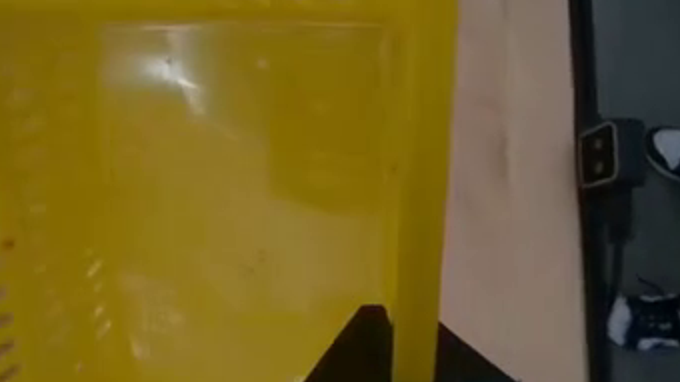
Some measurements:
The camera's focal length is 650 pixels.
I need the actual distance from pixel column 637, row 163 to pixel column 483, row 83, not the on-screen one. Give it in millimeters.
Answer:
129
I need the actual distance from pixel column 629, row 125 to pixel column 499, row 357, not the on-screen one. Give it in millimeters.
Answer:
190
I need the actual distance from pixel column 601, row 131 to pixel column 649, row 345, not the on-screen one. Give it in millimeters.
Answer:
999
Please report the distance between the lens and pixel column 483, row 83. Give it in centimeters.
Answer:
51.1
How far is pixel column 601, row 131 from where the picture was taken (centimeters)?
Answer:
47.8
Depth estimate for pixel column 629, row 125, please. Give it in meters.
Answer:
0.463
